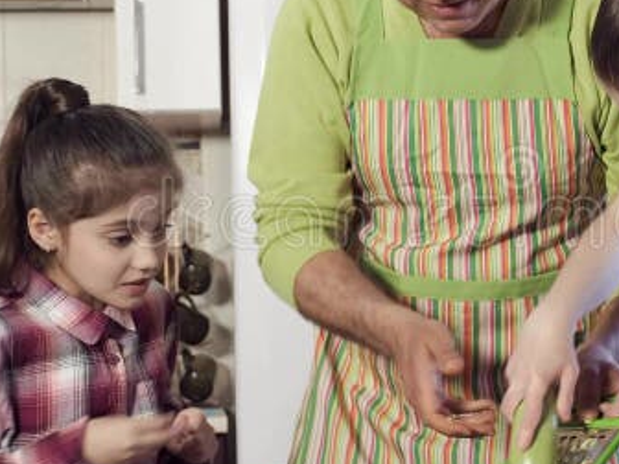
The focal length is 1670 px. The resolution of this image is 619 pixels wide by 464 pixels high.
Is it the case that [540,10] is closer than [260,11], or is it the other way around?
[540,10]

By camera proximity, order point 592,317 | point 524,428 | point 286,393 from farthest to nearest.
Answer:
point 286,393
point 592,317
point 524,428

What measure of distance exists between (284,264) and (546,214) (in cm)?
27

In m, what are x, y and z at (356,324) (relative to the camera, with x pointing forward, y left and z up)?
(1.56, -0.04, -0.09)

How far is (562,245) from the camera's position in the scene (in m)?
1.67

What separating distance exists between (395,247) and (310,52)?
22 centimetres

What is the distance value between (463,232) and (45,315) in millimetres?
447

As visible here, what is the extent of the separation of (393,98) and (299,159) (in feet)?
0.37

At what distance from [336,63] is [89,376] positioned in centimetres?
42

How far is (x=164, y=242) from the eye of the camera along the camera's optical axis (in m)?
1.83

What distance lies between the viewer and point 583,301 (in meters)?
1.46

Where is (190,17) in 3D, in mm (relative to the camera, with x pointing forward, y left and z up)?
(3213, 227, 411)

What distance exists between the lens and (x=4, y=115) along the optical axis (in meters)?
3.58

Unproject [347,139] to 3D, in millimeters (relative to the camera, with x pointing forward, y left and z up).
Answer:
(1693, -38, 94)

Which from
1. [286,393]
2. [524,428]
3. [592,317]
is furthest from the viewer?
[286,393]

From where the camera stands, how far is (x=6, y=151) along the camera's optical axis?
1.88 metres

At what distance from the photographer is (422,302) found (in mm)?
1662

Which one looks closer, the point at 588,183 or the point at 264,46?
the point at 588,183

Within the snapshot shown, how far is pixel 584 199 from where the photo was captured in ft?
5.57

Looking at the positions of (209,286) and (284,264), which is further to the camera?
(209,286)

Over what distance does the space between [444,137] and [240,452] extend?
1472mm

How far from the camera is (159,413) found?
185cm

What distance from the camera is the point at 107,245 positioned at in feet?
5.87
